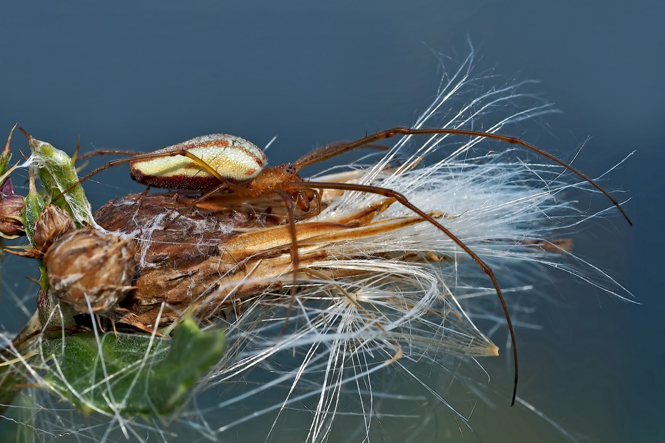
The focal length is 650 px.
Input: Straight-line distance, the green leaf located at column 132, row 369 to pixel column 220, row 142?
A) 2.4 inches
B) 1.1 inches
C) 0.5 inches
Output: C
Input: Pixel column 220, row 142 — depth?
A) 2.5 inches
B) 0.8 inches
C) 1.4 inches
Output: C
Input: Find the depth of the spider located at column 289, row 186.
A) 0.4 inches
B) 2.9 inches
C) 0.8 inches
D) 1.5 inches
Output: D
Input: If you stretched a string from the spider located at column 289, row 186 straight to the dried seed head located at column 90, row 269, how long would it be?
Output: 0.5 inches
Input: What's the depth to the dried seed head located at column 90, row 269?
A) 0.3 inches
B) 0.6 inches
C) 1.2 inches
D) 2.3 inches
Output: C
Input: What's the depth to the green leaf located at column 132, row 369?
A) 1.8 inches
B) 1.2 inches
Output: B
